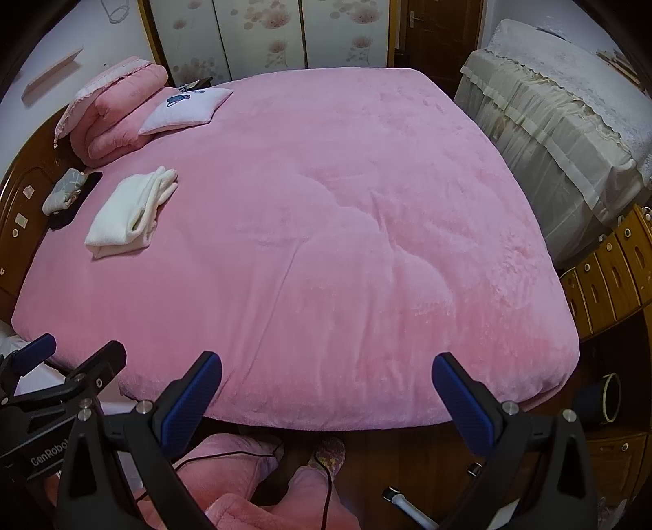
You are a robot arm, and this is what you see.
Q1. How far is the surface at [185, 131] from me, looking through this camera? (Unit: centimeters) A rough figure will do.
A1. Its depth is about 84 cm.

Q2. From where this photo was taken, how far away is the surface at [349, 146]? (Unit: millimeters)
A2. Estimated at 630 mm.

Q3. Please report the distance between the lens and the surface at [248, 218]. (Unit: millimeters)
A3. That's 509 mm.

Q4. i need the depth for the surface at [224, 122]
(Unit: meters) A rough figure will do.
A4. Around 0.82 m.

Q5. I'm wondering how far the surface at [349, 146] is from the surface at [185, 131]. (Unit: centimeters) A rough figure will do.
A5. Somewhere around 78 cm.

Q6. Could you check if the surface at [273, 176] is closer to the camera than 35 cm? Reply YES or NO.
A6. NO.

